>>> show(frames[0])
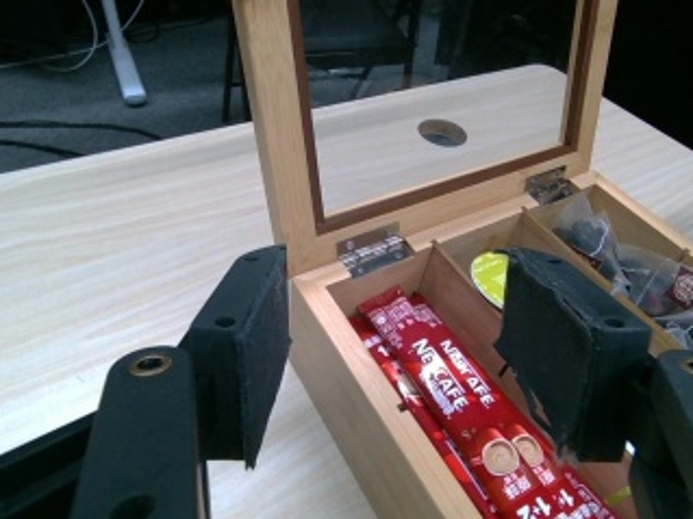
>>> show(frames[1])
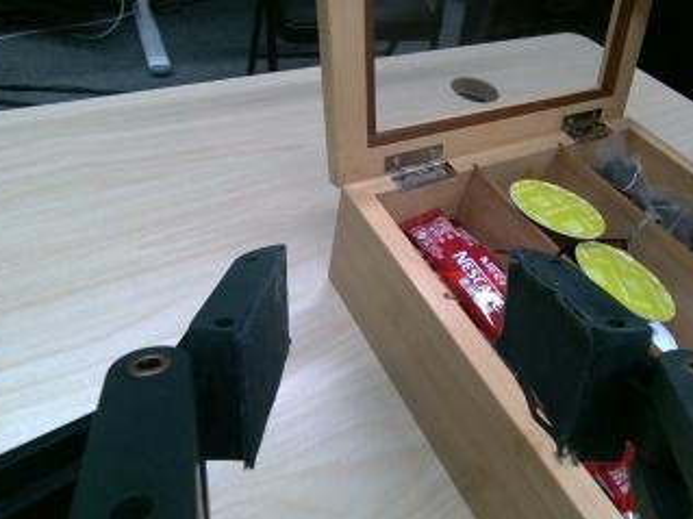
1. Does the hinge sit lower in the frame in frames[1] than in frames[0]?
no
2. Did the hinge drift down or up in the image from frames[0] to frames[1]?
up
